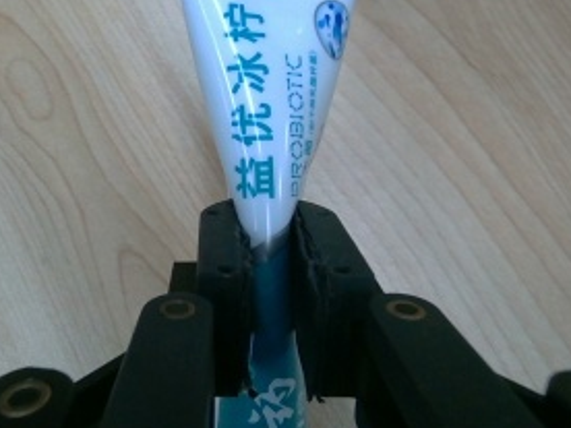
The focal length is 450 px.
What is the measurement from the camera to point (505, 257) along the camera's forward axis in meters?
0.152

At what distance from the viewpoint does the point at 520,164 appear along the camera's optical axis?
6.09 inches

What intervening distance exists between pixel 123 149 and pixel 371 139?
8.3 centimetres

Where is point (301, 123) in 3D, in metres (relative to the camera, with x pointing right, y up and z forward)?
(0.003, 0.017, 0.085)

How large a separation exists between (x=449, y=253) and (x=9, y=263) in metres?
0.145

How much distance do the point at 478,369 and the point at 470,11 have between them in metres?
0.135

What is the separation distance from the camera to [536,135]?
0.511ft

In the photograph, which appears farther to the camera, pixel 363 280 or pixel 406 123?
pixel 406 123

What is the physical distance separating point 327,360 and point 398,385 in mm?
19

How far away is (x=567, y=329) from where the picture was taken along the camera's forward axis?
15.2 centimetres

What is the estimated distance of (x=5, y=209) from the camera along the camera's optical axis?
0.141 m

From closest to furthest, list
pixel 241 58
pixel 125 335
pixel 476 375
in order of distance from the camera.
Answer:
pixel 476 375
pixel 241 58
pixel 125 335

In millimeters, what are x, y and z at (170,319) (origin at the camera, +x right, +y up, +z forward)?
(-18, -16, 67)

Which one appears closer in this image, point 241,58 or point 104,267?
point 241,58

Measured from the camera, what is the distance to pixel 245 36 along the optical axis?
8.0 centimetres

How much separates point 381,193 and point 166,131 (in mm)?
74

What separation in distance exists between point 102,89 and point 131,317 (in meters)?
0.078

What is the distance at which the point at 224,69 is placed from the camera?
8.1 centimetres

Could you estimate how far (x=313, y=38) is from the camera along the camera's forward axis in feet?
0.272

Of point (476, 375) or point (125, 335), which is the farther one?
point (125, 335)

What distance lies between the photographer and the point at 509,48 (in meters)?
0.157

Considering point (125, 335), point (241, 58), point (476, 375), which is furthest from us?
point (125, 335)

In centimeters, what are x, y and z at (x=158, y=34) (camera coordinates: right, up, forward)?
(-4.4, 6.2, 14.9)
